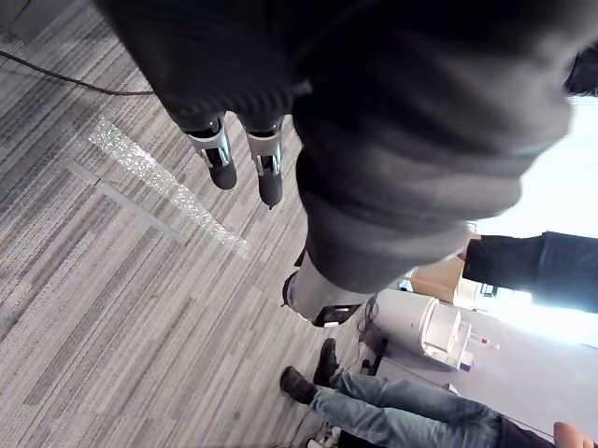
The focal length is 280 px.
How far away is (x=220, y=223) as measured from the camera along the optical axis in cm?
84.7

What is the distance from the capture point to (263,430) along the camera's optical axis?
4.098 feet

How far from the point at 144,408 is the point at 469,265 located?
1.67 metres

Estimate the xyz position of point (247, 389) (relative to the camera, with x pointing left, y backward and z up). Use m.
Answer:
(0.227, -1.098, -0.609)

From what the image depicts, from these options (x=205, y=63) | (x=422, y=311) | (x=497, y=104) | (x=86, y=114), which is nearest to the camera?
(x=497, y=104)

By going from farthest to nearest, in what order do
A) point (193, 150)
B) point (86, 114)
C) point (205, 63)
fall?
1. point (193, 150)
2. point (86, 114)
3. point (205, 63)

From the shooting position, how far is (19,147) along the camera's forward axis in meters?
0.48

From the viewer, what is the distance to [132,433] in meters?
0.75

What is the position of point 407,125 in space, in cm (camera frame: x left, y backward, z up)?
(-2.2, -6.0, 2.3)

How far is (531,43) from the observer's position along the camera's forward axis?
39 millimetres

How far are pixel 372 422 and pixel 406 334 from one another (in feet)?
2.61

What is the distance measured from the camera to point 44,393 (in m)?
0.57

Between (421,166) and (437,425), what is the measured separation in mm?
1391

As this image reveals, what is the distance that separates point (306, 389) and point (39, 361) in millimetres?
1016

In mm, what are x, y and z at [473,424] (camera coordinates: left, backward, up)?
(-656, -1086, -742)

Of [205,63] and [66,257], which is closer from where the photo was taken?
[205,63]

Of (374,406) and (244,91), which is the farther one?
(374,406)

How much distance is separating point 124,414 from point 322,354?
990 millimetres

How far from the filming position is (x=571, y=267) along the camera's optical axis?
4.259 ft

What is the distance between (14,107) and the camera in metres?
0.46

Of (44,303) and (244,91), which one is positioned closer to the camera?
(244,91)

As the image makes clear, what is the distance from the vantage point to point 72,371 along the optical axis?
2.004 feet

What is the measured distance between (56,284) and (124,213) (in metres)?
0.19
